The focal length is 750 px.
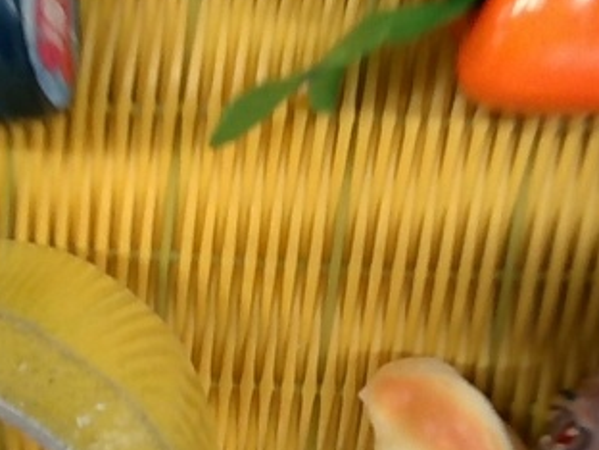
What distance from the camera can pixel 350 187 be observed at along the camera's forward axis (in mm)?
192

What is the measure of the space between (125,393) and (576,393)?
114mm

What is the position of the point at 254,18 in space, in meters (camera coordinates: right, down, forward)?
(-0.011, -0.051, 0.184)

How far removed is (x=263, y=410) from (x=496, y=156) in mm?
89

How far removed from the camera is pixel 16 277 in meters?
0.13

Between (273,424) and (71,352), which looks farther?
(273,424)

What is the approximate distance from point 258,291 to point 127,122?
5.6cm

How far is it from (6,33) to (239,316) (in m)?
0.09

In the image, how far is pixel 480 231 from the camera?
19.4 centimetres

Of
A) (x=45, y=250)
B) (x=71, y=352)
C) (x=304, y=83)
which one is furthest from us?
(x=304, y=83)

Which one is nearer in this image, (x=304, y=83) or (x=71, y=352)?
(x=71, y=352)

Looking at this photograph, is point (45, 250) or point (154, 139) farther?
point (154, 139)

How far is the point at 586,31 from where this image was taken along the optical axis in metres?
0.15

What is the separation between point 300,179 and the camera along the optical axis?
19.2 cm

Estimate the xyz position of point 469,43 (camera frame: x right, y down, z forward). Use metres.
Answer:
(0.034, -0.037, 0.157)

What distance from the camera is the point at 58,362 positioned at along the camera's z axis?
0.386 ft

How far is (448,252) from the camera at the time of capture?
194 millimetres

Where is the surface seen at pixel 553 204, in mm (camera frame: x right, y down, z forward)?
(63, -5, 193)

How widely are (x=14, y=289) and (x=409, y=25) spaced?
3.89 inches

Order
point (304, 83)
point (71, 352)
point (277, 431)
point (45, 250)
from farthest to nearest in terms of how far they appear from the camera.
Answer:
point (277, 431)
point (304, 83)
point (45, 250)
point (71, 352)

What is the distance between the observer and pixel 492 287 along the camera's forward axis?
19.7 centimetres

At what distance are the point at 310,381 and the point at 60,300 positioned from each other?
0.279 ft

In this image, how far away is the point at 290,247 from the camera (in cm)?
19.3
